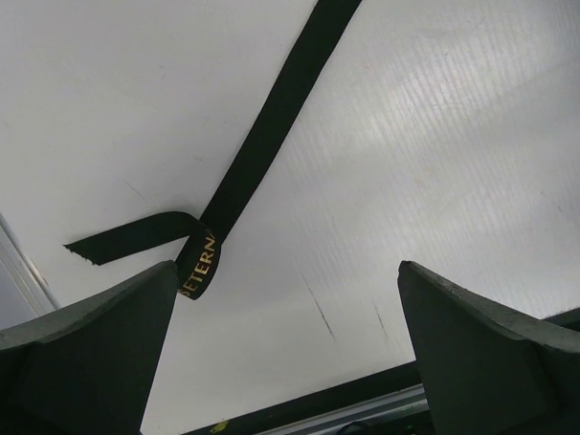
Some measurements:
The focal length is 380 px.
the spot at (85, 12) range from camera: 0.261 meters
distance from camera to the spot at (256, 12): 0.250 meters
camera range to the spot at (234, 46): 0.256 meters
line length the spot at (46, 34) to the spot at (19, 47): 0.024 meters
the spot at (25, 60) depth (from camera): 0.273 meters
sensor-to-spot at (171, 87) distance: 0.267 meters
range to the spot at (46, 34): 0.267 meters
